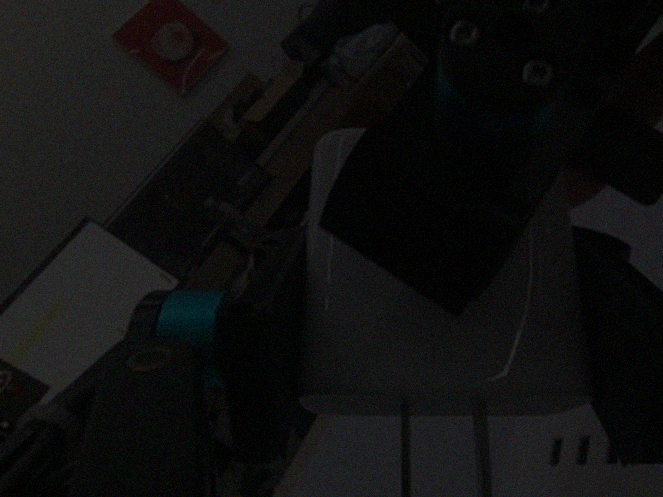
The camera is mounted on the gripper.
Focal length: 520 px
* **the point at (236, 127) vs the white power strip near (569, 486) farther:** The point at (236, 127).
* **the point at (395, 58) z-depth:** 2.2 m.
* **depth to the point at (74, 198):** 2.9 m.
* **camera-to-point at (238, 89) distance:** 3.2 m.
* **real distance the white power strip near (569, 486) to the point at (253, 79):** 3.3 m.
